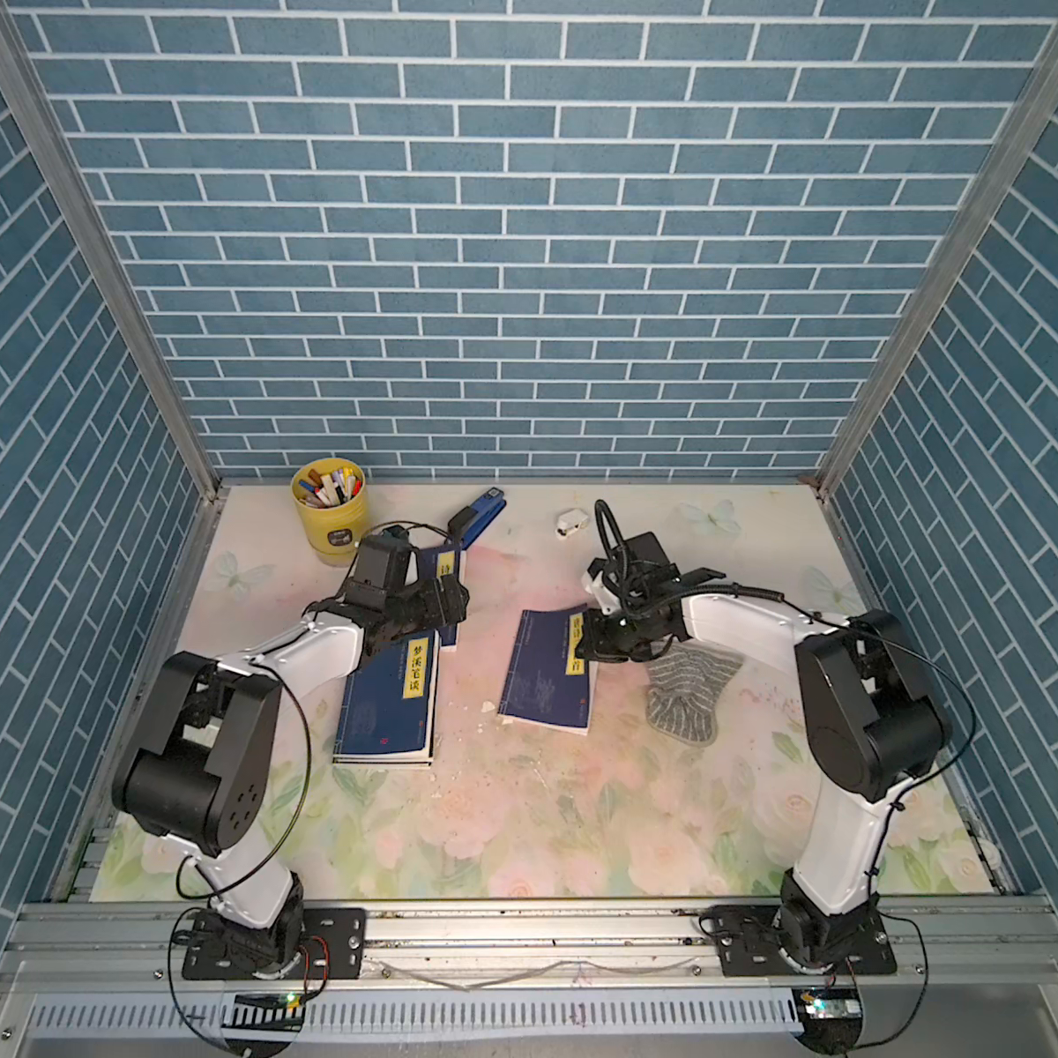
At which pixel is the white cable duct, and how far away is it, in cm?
(680, 1011), 71.6 cm
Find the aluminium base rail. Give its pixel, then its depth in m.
(568, 948), 0.768 m
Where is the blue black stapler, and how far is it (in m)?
(468, 523), 1.119 m
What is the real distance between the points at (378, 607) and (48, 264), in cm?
61.3
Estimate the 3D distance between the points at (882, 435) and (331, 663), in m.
0.997
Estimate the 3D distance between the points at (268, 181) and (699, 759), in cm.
96.9
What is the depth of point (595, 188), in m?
0.859
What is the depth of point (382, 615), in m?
0.726
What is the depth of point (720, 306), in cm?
99.7
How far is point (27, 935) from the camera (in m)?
0.781
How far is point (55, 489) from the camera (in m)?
0.825
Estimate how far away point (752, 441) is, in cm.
121.0
